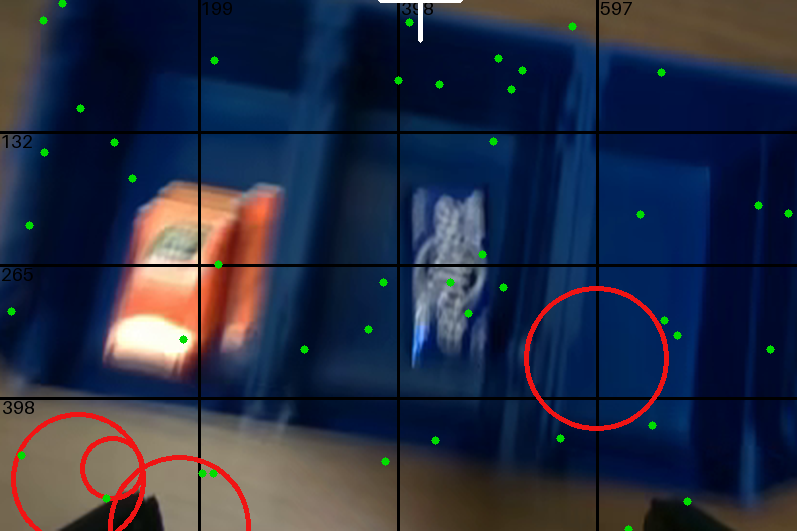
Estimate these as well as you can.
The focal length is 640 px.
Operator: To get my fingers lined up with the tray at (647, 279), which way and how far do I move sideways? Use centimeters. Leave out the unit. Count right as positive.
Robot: 11
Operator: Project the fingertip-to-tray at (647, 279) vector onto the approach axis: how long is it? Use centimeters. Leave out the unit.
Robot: 21
